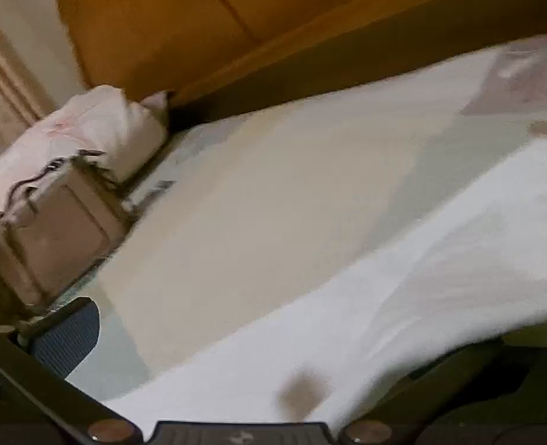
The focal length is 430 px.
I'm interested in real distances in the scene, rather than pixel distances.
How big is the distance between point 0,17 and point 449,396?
267.6 centimetres

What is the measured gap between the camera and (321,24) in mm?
376

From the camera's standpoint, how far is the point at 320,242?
246 millimetres

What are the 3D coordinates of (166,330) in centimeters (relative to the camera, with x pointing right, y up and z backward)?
(-7.2, -7.4, -28.8)

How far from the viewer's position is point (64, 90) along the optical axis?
7.025ft

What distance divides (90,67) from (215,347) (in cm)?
128.1

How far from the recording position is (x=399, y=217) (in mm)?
214

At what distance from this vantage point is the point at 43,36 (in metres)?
2.01

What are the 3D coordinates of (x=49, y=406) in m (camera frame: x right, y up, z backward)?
(-0.036, -0.031, -0.061)

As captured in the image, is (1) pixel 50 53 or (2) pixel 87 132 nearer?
(2) pixel 87 132

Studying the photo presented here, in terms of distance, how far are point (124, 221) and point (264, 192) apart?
0.826ft

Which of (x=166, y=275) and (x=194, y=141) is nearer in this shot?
(x=166, y=275)

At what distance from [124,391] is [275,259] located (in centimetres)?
13.1

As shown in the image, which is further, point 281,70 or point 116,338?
point 281,70

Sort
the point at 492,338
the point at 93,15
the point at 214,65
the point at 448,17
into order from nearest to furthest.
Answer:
1. the point at 492,338
2. the point at 448,17
3. the point at 214,65
4. the point at 93,15

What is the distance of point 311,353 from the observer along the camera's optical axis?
0.18m

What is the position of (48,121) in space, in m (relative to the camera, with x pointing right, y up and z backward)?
(-0.425, 0.190, -0.737)

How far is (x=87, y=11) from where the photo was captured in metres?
0.97

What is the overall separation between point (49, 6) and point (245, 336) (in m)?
2.08

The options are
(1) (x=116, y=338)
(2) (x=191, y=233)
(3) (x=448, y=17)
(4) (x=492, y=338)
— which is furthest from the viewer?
(2) (x=191, y=233)

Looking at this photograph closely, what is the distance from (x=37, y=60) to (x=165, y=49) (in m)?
1.82

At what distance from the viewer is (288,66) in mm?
474

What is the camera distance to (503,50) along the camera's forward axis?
0.26 meters
